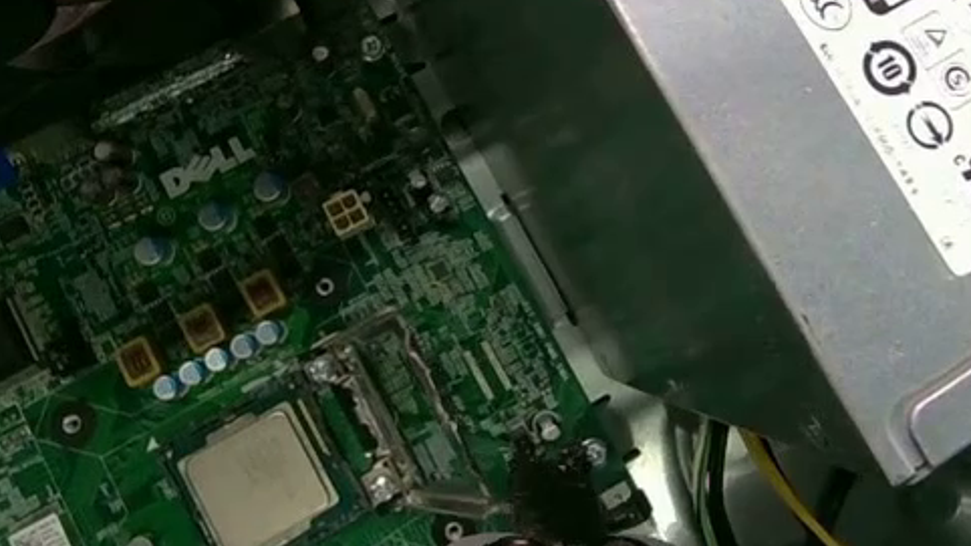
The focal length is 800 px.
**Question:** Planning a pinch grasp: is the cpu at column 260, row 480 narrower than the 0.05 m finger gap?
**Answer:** Yes

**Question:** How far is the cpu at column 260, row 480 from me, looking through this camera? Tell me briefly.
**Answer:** The cpu at column 260, row 480 has a depth from the camera of 21 cm.

